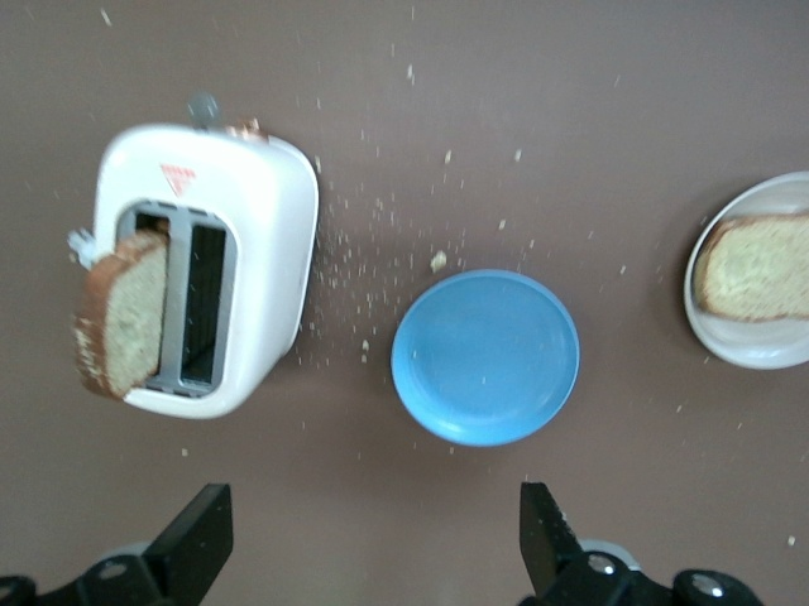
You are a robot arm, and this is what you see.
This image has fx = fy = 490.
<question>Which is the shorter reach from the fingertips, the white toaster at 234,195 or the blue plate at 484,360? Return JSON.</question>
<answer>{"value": "white toaster"}</answer>
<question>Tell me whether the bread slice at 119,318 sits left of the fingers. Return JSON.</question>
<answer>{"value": true}</answer>
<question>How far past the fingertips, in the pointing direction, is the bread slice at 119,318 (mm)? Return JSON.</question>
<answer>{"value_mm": 152}</answer>
